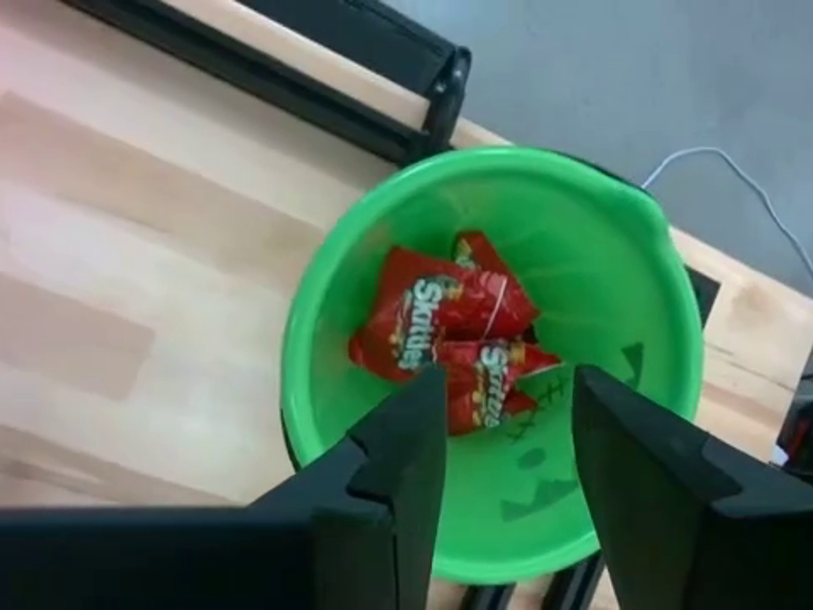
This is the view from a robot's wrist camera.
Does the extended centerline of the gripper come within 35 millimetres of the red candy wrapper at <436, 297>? no
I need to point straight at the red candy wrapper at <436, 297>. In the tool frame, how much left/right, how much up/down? 28 millimetres to the left; 42 millimetres down
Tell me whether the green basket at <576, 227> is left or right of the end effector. right
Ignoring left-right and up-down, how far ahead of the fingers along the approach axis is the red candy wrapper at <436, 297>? 170 millimetres
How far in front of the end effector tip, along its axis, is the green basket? 149 millimetres
